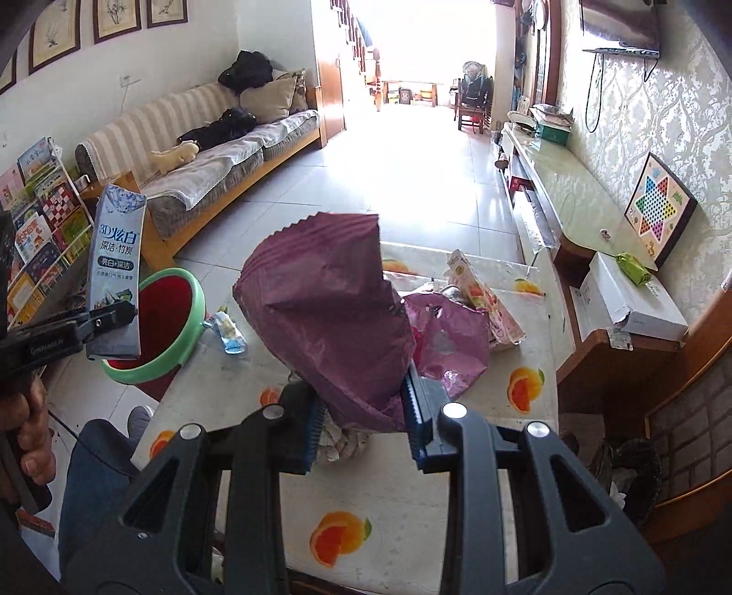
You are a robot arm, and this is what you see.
Query: What's the distance to the point at (301, 137) from the camera position? [mm] Tell me briefly.
Result: Looks like 1924 mm.
Query: which is deeper the point at (450, 279) or the point at (315, 380)
Tell me briefly.
Result: I'd go with the point at (450, 279).
Query: Is the point at (478, 443) more than 30 mm from where the picture was taken? (Y/N)
Result: Y.
Query: I'd like the distance from the camera to the point at (533, 147). [mm] Tell me briefly.
Result: Estimated at 1181 mm.
Query: Give the 3D distance separating the point at (450, 279) and the point at (301, 137). [mm] Tell me briefly.
Result: Somewhere around 1970 mm.
Query: Who's farther from the camera here, the point at (535, 162) or the point at (263, 196)? Tell me briefly.
Result: The point at (263, 196) lies farther out.
